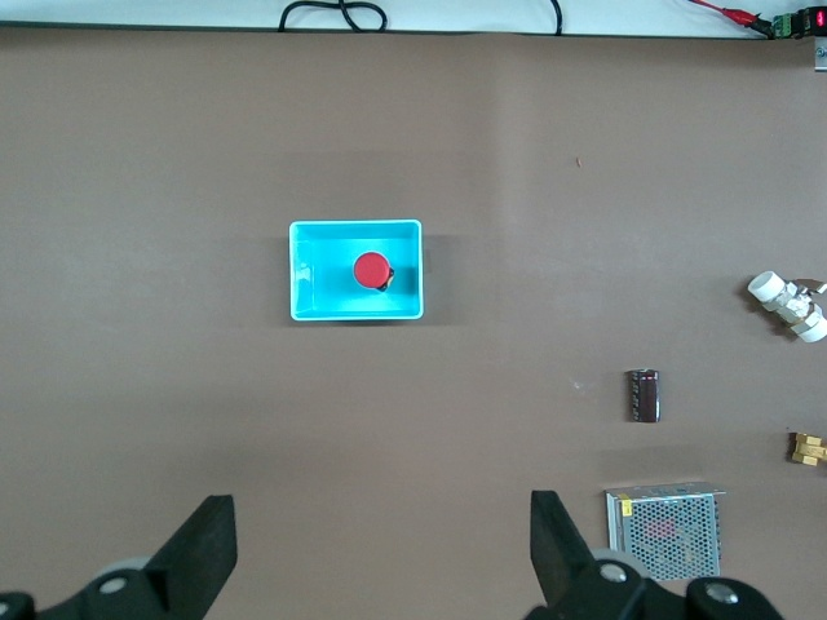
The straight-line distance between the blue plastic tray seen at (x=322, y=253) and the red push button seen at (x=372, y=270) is 10 centimetres.
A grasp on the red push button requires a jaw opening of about 4 centimetres.
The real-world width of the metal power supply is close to 13 centimetres.
